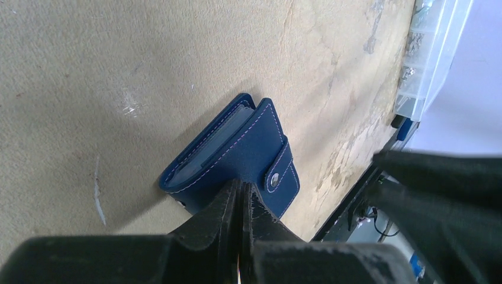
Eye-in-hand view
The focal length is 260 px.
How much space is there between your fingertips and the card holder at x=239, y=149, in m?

0.024 m

